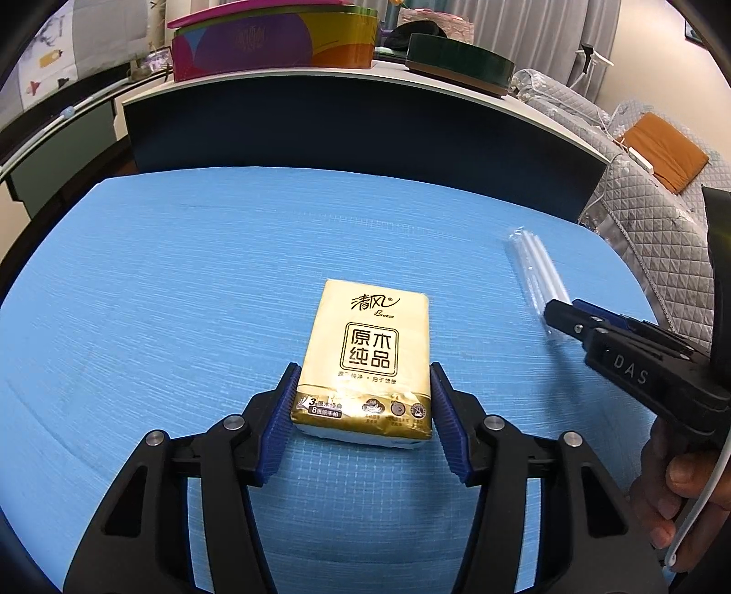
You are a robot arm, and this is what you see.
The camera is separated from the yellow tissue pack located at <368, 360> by 11cm.
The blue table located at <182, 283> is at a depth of 15cm.
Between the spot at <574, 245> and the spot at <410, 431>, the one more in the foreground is the spot at <410, 431>.
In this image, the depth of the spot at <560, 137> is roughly 20cm.
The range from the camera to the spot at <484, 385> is 14cm.
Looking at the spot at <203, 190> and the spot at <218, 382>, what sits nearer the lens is the spot at <218, 382>.
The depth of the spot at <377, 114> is 22cm.
